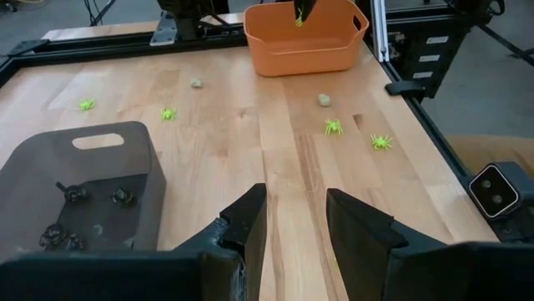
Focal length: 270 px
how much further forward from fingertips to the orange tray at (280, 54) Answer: approximately 15.1 inches
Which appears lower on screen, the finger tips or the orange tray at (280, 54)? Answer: the finger tips
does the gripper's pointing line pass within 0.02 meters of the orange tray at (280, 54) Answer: no
